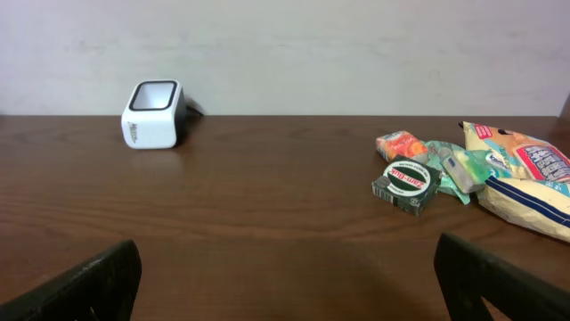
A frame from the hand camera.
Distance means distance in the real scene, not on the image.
The distance from pixel 463,73 to pixel 170,233 is 0.60 m.
Along the optical axis, pixel 438,117 is offset behind pixel 26,238 by 0.28 m.
Of pixel 170,233 and pixel 211,297, the camera is farther from pixel 170,233.
The distance from the camera to pixel 142,258 is 0.30 m.
